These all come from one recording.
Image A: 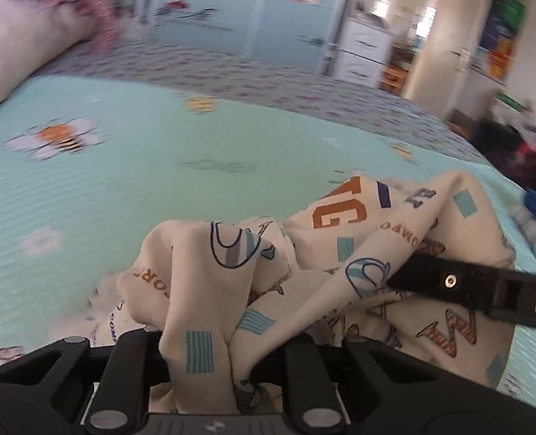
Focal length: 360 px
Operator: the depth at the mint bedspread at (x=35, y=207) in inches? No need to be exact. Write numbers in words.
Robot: fifteen inches
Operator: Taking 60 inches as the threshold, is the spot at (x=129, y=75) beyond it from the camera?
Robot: no
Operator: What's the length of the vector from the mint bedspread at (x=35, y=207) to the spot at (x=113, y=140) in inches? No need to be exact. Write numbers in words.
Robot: nine inches
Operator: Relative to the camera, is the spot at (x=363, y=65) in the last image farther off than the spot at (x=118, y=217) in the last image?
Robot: yes
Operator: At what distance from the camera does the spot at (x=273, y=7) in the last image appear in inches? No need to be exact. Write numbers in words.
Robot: eighty-three inches
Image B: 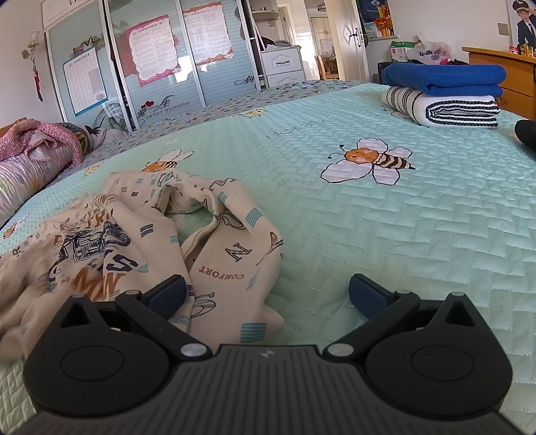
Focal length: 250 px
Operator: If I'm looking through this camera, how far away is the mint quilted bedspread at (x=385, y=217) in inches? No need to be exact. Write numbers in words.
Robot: seven inches
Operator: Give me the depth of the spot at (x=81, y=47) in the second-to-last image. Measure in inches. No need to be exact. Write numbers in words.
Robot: forty-three inches
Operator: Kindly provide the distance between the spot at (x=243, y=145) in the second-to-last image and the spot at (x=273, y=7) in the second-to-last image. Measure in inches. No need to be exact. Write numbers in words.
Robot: seventy-four inches
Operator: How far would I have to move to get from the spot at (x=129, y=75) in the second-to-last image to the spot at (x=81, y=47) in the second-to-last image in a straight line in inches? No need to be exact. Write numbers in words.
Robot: sixteen inches
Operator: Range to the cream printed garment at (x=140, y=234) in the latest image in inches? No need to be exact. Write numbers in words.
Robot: seven inches
